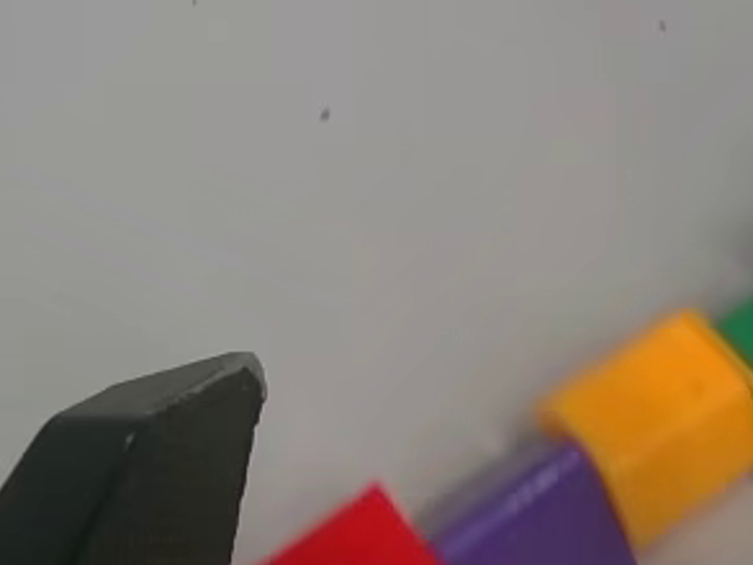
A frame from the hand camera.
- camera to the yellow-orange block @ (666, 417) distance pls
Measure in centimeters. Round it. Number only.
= 18
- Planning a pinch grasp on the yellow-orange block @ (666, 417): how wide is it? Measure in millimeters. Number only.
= 33
